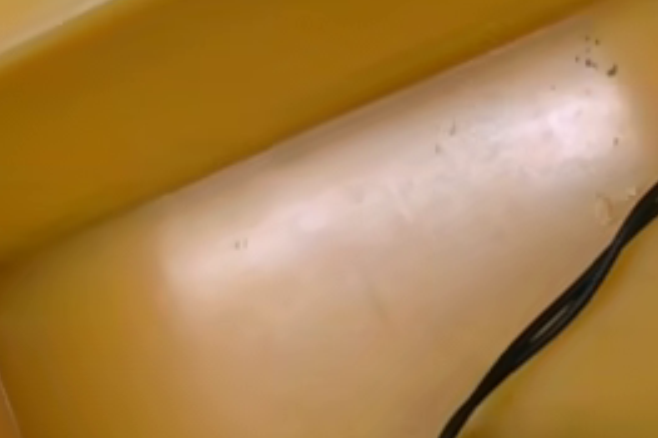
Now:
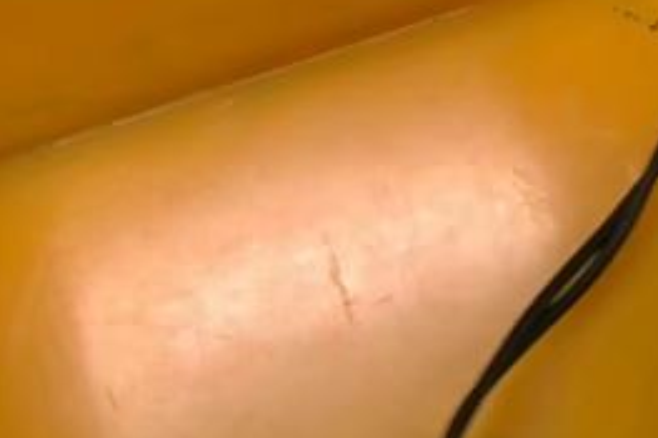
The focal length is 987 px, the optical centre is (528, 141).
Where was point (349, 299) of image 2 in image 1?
[385, 313]
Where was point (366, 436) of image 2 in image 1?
[411, 421]
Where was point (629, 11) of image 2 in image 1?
[588, 59]
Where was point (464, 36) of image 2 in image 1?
[453, 91]
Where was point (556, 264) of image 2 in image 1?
[546, 276]
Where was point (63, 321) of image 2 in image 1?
[167, 346]
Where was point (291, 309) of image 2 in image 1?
[341, 325]
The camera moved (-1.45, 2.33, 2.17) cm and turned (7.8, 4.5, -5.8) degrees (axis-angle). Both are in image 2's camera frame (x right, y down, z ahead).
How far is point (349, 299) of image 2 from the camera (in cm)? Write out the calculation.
Same point in image 1: (385, 313)
Lens distortion: small
Without the rotation = (385, 313) rotated by (-7.8, -4.5, 5.8) degrees = (274, 439)
Shift in y = 439 - 299 = 140 px
Pixels from centre = 439 - 141 = 298 px
Depth = (focal length * move down - pixels from centre * move ahead) / shift = (987 * 2.33 - 298 * 2.17) / 140 = (2299.71 - 646.66) / 140 = 1653.05 / 140 = 11.8 cm
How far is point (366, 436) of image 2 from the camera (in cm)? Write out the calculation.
Same point in image 1: (411, 421)
Lens distortion: small
Without the rotation = (411, 421) rotated by (-7.8, -4.5, 5.8) degrees = (287, 559)
Shift in y = 559 - 436 = 123 px
Pixels from centre = 559 - 141 = 418 px
Depth = (focal length * move down - pixels from centre * move ahead) / shift = (987 * 2.33 - 418 * 2.17) / 123 = (2299.71 - 907.06) / 123 = 1392.65 / 123 = 11.3 cm
